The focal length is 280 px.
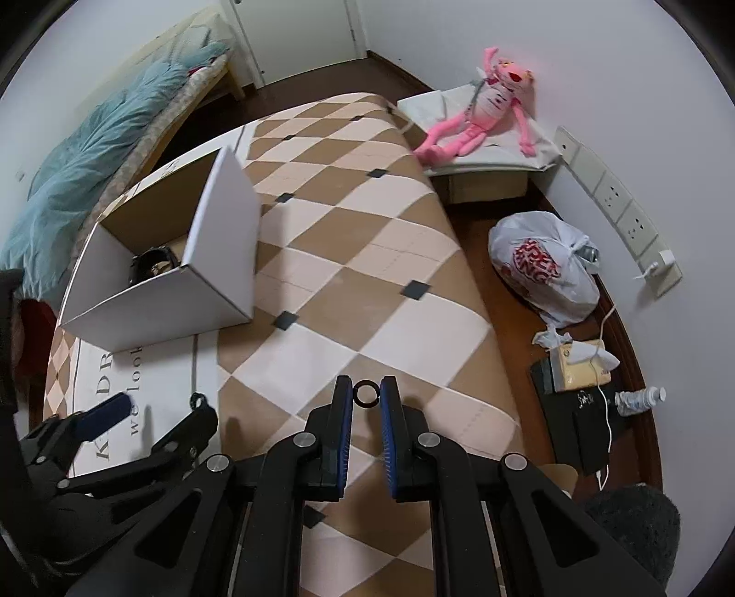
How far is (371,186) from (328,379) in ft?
0.513

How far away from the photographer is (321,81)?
1.456m

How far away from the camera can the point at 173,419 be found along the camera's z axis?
15.9 centimetres

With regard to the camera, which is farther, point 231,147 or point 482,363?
point 231,147

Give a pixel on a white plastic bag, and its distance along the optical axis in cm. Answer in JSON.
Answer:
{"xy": [542, 271], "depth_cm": 45.6}

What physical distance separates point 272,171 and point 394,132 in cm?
13.4

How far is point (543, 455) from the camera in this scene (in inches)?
18.00

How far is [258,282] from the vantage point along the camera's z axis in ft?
0.637

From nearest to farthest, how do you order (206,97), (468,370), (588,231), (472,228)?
(468,370) < (588,231) < (472,228) < (206,97)

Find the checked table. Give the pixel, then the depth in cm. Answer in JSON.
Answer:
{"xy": [367, 256], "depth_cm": 18.7}

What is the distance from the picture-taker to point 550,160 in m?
0.521

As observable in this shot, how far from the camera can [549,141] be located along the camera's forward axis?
50.0 centimetres

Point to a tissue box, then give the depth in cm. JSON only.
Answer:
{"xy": [579, 362], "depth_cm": 44.0}

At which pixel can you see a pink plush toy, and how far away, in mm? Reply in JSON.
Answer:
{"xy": [486, 109], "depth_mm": 551}

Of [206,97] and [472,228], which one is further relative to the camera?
[206,97]

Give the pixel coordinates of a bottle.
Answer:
[638, 399]

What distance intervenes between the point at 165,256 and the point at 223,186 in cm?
10.9

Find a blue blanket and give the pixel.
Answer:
[92,174]

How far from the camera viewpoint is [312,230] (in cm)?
20.6

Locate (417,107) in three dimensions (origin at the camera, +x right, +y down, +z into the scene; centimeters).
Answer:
(16.4, -64.4, 70.8)

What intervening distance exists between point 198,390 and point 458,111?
932 mm

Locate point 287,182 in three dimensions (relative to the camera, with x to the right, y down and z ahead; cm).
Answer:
(-7.3, -12.2, 24.0)

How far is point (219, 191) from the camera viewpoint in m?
0.151
